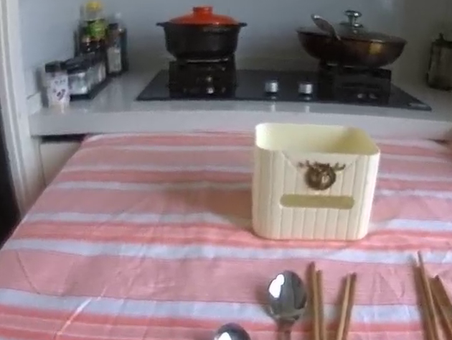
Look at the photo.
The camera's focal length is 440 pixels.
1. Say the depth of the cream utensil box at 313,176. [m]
0.549
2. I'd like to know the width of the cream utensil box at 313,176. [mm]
158
